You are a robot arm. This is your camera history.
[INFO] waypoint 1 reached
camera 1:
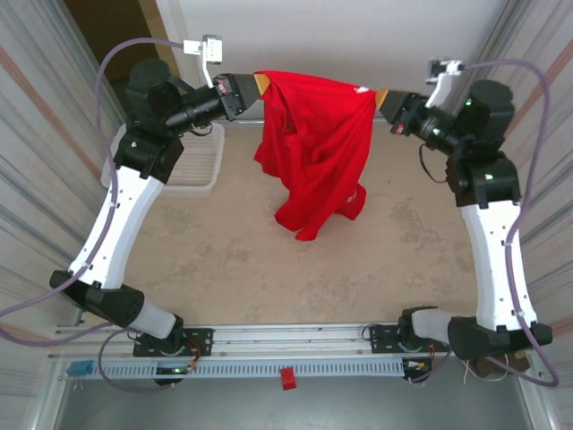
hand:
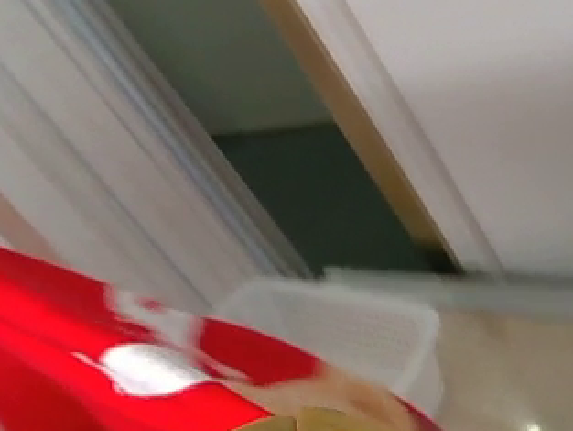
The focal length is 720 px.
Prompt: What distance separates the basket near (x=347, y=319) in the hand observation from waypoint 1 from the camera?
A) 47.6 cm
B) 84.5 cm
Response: B

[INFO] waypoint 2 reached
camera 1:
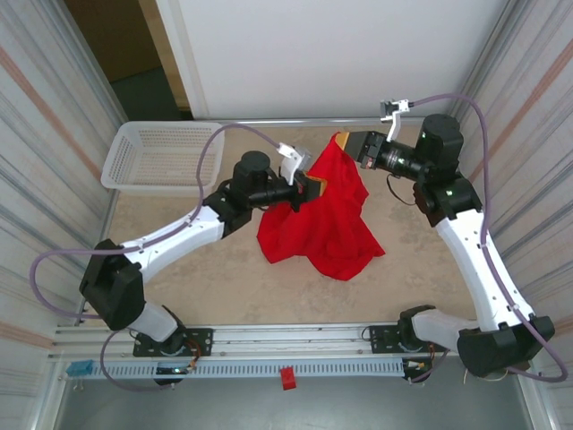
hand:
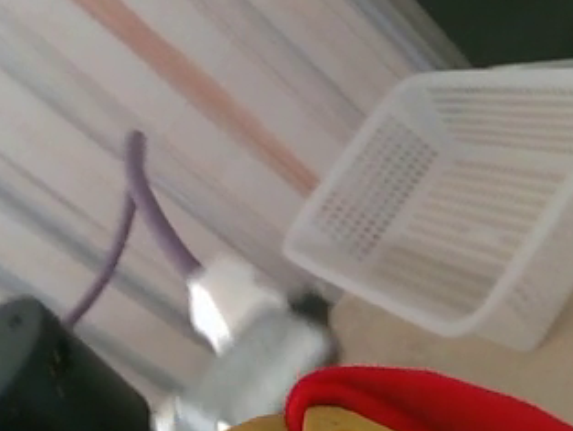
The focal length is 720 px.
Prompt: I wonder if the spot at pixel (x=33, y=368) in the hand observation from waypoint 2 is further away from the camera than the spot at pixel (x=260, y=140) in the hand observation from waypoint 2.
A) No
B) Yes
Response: A

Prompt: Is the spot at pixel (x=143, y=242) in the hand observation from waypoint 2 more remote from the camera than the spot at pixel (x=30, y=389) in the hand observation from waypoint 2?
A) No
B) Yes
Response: B

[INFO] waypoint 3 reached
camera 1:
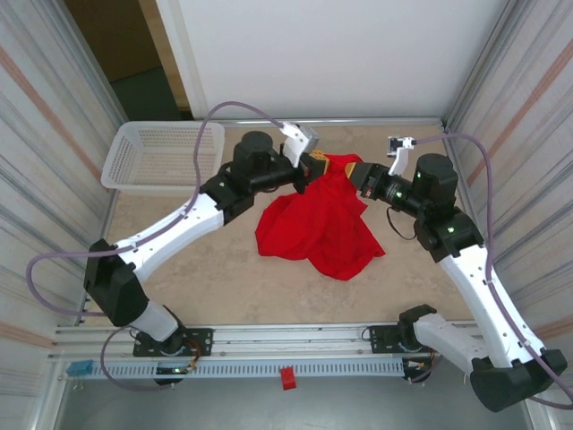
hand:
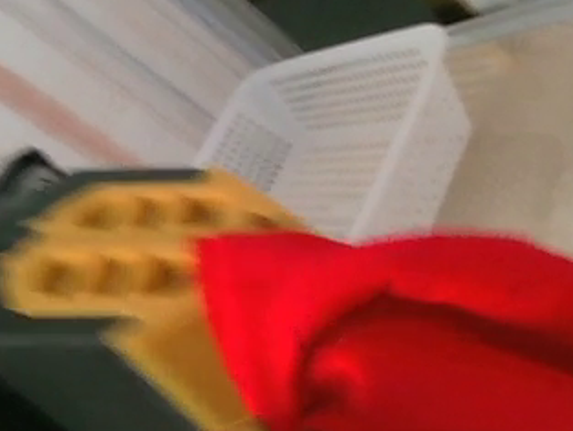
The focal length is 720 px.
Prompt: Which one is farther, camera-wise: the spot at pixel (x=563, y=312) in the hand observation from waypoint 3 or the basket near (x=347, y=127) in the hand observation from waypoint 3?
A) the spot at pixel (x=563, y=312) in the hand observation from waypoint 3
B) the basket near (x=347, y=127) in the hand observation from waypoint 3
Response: B

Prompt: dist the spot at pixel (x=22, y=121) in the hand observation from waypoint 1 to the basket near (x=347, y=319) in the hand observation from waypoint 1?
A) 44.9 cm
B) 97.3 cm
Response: A

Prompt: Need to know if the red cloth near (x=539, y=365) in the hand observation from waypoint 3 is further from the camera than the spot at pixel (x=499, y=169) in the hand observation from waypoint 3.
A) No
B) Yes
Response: A

